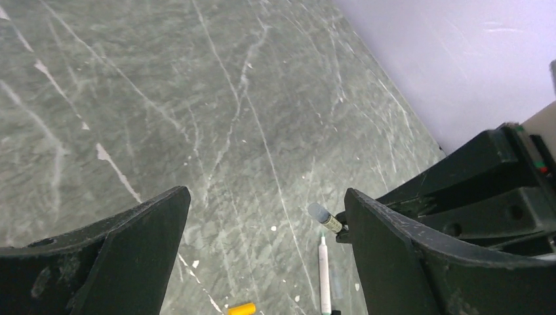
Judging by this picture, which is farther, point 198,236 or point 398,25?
point 398,25

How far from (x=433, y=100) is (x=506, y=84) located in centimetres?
14.4

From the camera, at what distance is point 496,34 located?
0.551 metres

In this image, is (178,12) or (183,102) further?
(178,12)

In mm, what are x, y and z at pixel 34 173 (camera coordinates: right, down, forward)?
(-244, 14, 281)

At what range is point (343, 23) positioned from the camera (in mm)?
661

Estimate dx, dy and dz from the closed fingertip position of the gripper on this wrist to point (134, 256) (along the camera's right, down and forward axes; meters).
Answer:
(-0.041, 0.015, -0.056)

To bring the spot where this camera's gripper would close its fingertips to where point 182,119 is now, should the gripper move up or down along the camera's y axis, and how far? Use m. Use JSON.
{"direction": "up", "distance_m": 0.071}

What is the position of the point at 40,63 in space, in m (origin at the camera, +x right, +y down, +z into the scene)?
(-0.270, -0.109, 0.319)

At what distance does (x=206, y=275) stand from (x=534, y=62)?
2.257ft

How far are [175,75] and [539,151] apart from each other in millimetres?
394

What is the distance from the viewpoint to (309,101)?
51.2 centimetres

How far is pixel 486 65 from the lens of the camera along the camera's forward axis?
1.914 feet

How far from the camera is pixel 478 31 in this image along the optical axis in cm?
56.6

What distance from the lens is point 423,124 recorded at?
674mm

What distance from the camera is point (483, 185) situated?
0.554ft

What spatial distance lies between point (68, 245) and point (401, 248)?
0.089m

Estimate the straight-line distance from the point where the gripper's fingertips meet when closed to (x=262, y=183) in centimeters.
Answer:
25.7

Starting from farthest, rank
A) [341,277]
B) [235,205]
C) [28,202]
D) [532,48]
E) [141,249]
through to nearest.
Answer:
[532,48], [341,277], [235,205], [28,202], [141,249]

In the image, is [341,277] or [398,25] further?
[398,25]

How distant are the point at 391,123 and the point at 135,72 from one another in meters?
0.497

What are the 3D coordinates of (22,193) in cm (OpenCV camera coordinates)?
(-24.7, 3.4, 27.2)

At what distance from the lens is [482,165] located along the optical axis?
6.29 inches

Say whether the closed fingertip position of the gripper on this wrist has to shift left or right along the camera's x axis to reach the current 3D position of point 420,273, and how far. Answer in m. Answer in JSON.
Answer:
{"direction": "right", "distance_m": 0.042}

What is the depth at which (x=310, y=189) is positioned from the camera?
17.42 inches

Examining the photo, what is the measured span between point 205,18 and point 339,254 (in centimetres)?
43.4

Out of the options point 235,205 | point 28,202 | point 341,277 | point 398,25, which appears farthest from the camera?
point 398,25
